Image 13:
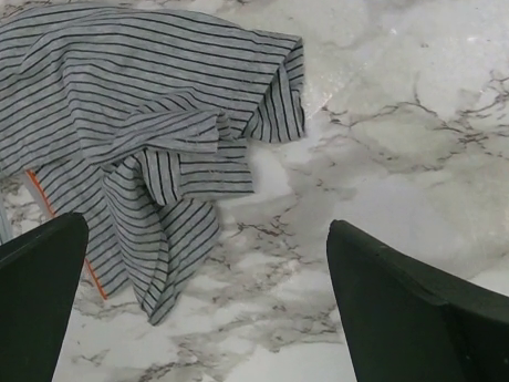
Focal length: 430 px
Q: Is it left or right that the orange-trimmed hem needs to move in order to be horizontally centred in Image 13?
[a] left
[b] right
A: b
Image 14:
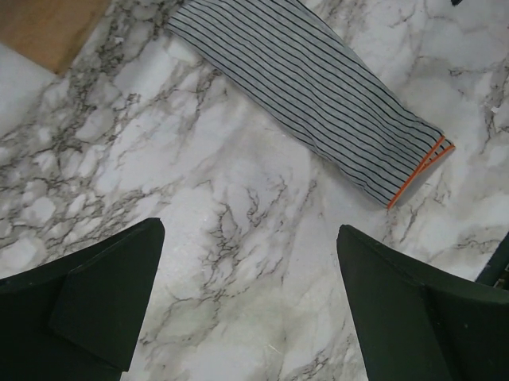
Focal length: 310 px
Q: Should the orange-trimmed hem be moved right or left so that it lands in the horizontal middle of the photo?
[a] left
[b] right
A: a
